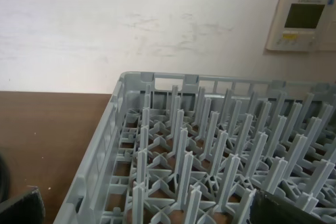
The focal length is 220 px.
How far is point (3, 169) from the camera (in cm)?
34.3
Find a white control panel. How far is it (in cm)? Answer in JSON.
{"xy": [304, 23], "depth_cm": 54.2}
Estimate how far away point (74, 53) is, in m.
0.569
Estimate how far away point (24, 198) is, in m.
0.081
